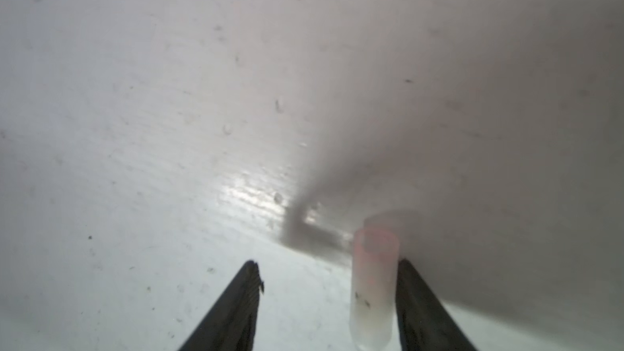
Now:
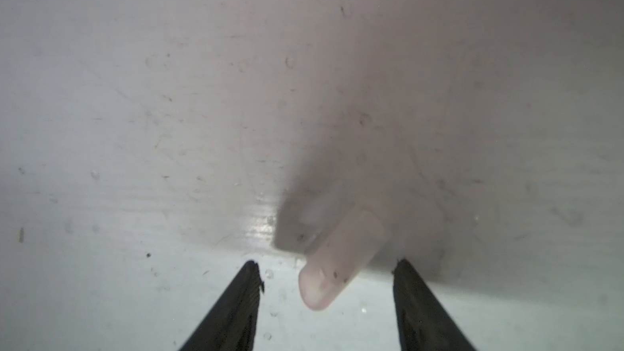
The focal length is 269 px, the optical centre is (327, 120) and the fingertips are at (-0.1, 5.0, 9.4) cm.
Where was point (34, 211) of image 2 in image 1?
[7, 170]
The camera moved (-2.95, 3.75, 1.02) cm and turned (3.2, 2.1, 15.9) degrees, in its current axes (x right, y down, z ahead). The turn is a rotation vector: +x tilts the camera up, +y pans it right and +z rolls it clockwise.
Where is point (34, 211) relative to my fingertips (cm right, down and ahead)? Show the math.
In image 1: (7, 170)
Lens distortion: small
Corrected for the turn = (7, 170) rotated by (-3.2, -2.1, -15.9) degrees = (5, 282)
Shift in y = 282 − 211 = 71 px
Pixels from centre = 282 − 120 = 162 px
Depth = (focal length × move down − pixels from centre × move ahead) / shift = (269 × 3.75 − 162 × 1.02) / 71 = (1008.75 − 165.24) / 71 = 843.51 / 71 = 11.9 cm
Right of the camera ≈ -13.1 cm
Down from the camera ≈ 3.8 cm
From the fingertips = (right, down, depth) − fingertips = (-13.1, 3.8, 11.9) − (-0.1, 5.0, 9.4) = (-13.0, -1.2, 2.5) cm
Would closing now pinch that exact spot? no
